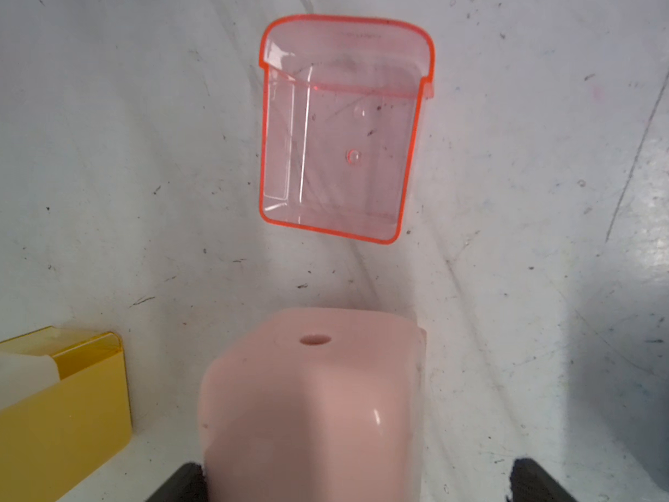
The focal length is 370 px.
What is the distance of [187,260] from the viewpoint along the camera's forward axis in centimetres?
16.4

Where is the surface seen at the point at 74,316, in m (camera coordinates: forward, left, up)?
(0.184, 0.131, -0.031)

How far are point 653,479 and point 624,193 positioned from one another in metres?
0.101

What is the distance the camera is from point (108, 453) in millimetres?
175

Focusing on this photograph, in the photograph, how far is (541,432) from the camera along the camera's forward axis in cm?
14.0

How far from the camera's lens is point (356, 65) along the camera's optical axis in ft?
0.446

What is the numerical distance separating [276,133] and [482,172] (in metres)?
0.079

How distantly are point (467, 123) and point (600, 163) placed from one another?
4.5cm

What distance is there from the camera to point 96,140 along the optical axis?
166mm

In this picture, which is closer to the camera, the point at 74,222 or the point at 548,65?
the point at 548,65

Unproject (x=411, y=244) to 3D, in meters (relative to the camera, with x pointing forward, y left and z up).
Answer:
(0.141, -0.030, 0.002)

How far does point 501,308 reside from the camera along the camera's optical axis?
5.38 inches

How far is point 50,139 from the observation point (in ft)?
0.562

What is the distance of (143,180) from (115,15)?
0.062 meters

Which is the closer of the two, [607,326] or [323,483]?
[323,483]

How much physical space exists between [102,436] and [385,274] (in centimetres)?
15.3

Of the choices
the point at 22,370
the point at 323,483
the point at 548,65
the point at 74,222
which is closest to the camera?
the point at 323,483

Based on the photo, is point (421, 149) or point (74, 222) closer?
point (421, 149)

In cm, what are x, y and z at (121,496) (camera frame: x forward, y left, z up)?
(19.6, 11.7, -12.7)

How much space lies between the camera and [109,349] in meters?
0.178

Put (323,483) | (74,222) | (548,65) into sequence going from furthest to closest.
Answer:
(74,222) → (548,65) → (323,483)

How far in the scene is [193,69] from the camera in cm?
15.0

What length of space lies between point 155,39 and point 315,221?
0.095 meters
